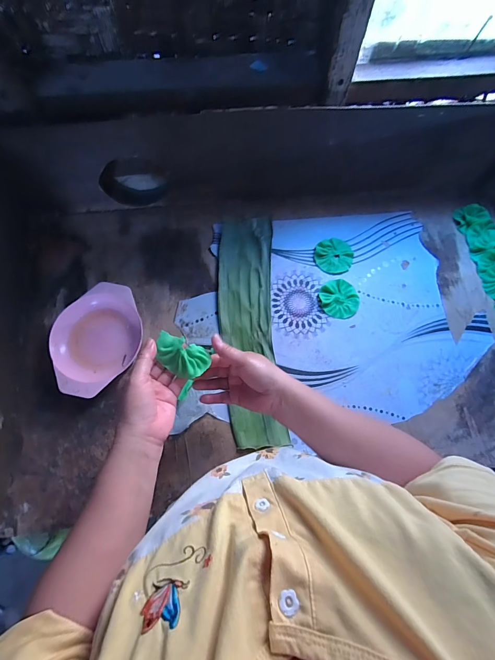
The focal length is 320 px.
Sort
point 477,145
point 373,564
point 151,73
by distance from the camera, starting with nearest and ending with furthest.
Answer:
1. point 373,564
2. point 151,73
3. point 477,145

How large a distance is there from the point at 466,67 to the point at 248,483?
0.759m

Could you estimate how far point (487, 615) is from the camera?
16.7cm

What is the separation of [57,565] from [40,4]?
73.4cm

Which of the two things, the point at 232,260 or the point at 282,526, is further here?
the point at 232,260

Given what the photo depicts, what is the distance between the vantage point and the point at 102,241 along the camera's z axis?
59.3 cm

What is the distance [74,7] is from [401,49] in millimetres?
526

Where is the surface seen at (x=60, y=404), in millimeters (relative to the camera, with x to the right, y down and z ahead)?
(-294, 118, 495)

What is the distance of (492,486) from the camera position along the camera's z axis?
0.934 feet

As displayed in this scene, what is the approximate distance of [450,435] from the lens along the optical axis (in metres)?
0.515

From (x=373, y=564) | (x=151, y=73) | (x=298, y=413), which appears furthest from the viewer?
(x=151, y=73)

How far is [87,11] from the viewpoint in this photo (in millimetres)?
484

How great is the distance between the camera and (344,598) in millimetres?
191

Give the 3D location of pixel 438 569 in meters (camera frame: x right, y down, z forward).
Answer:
(0.116, 0.146, 0.191)

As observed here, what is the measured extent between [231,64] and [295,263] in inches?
13.53

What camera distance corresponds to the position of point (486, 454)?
50.7 centimetres

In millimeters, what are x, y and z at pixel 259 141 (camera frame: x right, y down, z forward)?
(22, -336, 561)

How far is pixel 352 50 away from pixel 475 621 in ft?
2.095

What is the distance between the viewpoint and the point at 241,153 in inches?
22.69

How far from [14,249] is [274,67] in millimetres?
529

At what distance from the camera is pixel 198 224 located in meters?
0.612

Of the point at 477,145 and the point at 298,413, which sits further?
the point at 477,145

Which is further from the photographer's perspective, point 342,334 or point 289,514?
point 342,334
